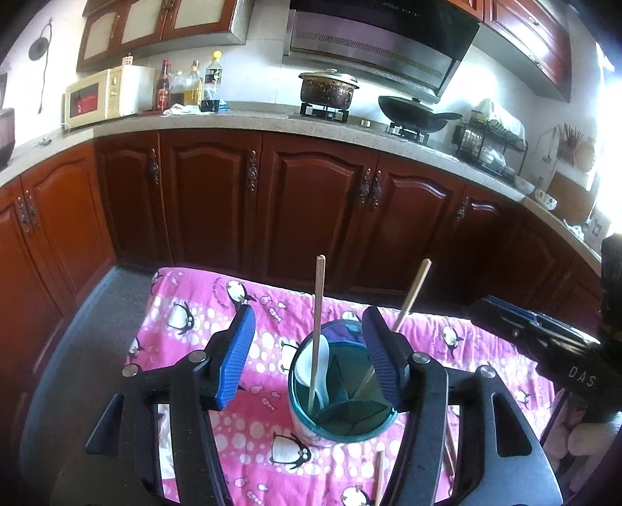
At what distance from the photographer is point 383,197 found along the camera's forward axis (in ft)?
2.758

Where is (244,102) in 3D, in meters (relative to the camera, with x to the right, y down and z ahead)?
(-0.342, -0.821, 1.081)

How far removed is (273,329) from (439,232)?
2.818 ft

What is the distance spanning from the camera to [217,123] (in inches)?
26.25

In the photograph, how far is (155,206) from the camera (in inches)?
33.28

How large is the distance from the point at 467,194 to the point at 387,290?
58.6 centimetres

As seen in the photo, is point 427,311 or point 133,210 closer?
point 133,210

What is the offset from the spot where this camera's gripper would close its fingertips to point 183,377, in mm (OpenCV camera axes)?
(-41, 7, -65)

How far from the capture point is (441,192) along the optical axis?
817 mm

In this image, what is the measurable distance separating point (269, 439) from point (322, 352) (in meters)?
0.146

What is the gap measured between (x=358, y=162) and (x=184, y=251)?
0.820 metres

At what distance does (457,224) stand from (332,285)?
2.086 feet

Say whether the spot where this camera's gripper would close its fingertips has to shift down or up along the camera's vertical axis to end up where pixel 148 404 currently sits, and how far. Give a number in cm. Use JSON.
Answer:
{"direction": "down", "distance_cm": 1.7}

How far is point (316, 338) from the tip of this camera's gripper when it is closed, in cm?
6.9

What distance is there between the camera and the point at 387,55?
851 mm

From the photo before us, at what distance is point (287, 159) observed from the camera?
76.5 cm

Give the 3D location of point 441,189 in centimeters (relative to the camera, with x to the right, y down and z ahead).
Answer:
(52.4, -25.3, 80.9)

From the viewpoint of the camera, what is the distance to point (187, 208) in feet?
2.831

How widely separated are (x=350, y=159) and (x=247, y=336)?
767 millimetres

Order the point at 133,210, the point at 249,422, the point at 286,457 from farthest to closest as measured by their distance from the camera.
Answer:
1. the point at 133,210
2. the point at 249,422
3. the point at 286,457

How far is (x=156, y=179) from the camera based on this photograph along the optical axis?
77.6cm

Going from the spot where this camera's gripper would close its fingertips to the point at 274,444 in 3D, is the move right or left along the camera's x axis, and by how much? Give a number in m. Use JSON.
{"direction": "left", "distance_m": 0.041}

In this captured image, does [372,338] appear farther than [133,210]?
No

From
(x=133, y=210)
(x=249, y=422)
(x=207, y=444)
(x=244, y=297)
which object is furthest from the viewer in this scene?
(x=133, y=210)

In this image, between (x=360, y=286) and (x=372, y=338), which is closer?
(x=372, y=338)

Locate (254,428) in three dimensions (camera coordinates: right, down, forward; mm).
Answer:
(-69, 223, 244)

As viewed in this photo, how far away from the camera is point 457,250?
0.967 metres
